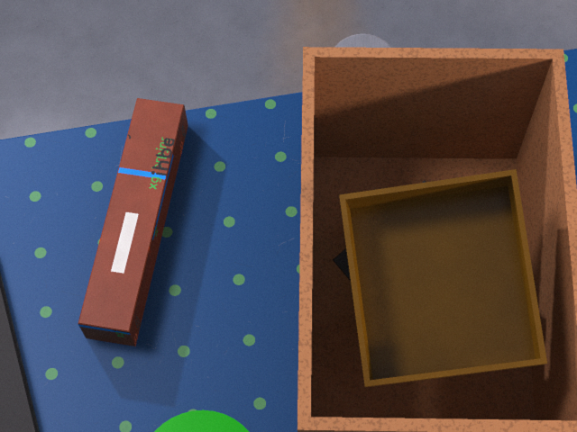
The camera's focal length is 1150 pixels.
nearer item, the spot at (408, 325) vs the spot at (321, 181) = the spot at (408, 325)
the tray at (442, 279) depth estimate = 84.6 cm
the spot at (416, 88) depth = 92.5 cm
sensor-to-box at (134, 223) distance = 97.2 cm
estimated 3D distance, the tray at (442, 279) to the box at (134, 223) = 27.7 cm
